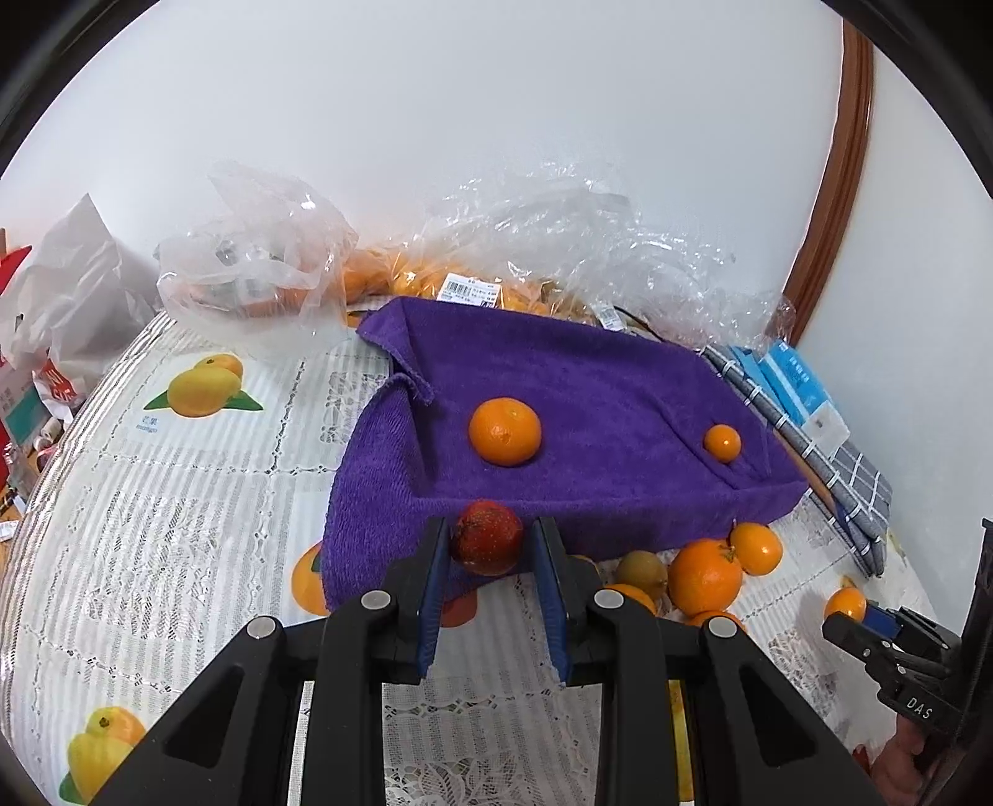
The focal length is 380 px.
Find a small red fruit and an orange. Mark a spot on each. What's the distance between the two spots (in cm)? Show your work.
Small red fruit: pixel (488, 538), depth ≈ 10.8 cm
Orange: pixel (504, 426), depth ≈ 20.4 cm
Gap in the image plane ≈ 3.4 cm
Depth gap = 20.4 - 10.8 = 9.6 cm
Distance = √(gap in the image plane² + depth gap²) = √(3.4² + 9.6²) = 10.2 cm
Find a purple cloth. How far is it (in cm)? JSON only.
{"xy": [622, 469], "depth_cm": 24.4}
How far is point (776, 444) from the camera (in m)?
0.280
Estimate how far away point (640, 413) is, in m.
0.307
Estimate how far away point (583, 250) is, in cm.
41.7
